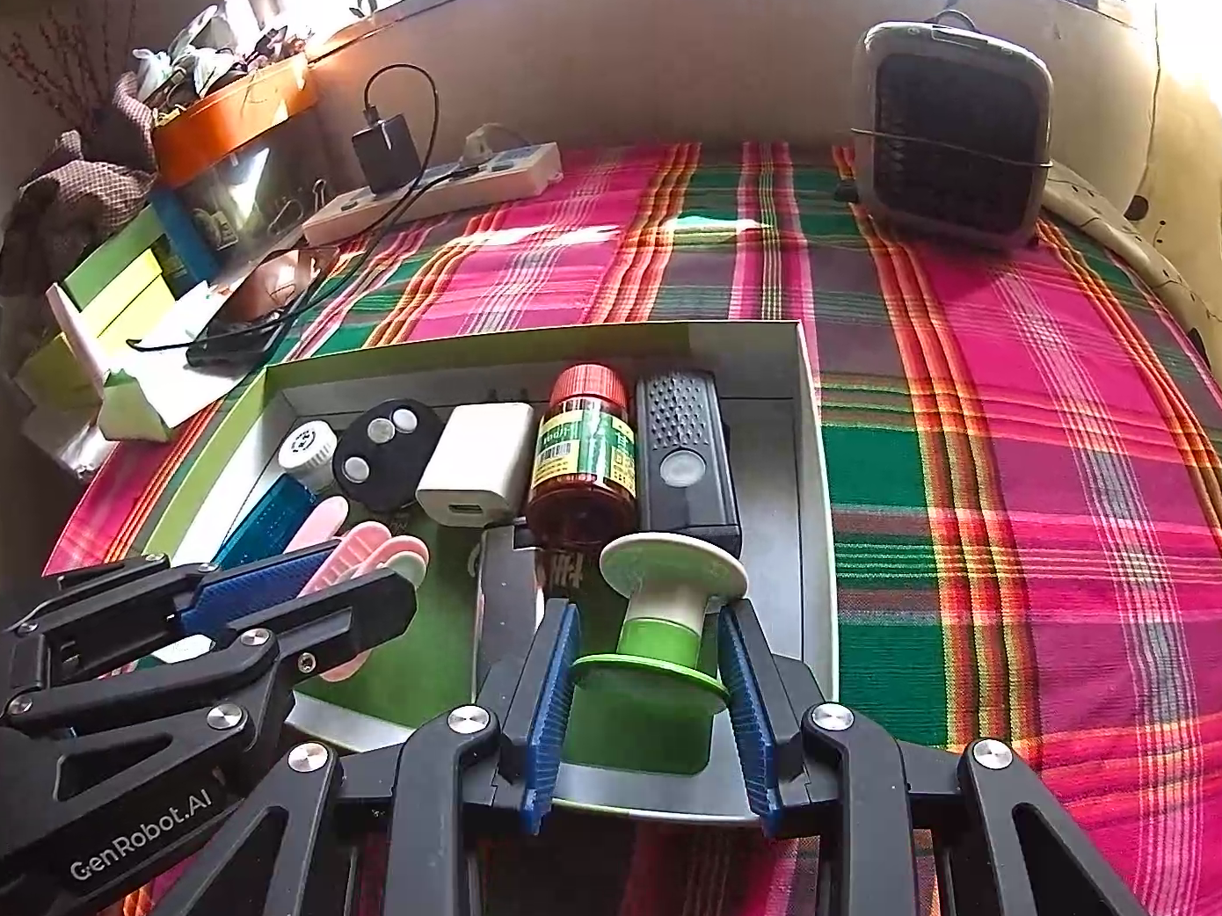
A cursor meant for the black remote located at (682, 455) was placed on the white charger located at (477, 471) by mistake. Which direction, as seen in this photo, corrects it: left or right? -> right
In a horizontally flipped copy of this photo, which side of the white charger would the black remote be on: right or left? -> left
